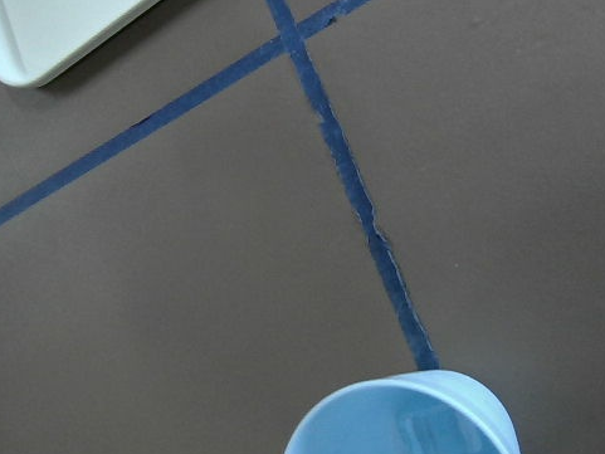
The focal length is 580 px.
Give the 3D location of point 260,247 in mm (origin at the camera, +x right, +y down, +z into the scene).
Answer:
(-20, 10, 288)

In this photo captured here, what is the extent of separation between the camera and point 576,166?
0.761 ft

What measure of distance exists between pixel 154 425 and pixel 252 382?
6.2cm

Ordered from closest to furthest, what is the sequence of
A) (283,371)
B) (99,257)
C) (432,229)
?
(432,229)
(283,371)
(99,257)

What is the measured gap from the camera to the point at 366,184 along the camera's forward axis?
26.8cm

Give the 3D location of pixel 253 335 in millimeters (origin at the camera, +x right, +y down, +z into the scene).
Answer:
(-24, 53, 287)

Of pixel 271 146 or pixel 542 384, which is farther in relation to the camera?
pixel 271 146

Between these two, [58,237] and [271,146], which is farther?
[58,237]

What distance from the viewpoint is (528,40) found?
9.55 inches

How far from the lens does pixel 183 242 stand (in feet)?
1.01

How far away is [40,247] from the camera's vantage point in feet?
1.14

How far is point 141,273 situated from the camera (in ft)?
1.04

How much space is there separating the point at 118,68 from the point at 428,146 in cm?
18.4

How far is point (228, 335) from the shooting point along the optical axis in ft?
0.96

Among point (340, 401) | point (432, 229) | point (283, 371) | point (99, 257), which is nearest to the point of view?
point (340, 401)

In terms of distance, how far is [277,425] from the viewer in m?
0.28

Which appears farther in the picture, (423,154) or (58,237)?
(58,237)

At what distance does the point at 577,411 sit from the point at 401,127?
14.0 cm

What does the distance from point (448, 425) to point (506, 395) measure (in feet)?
0.09

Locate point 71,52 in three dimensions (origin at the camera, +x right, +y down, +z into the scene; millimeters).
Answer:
(-128, -97, 328)

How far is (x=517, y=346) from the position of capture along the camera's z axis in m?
0.24

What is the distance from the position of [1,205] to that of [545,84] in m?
0.31

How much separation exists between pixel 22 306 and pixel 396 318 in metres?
0.23
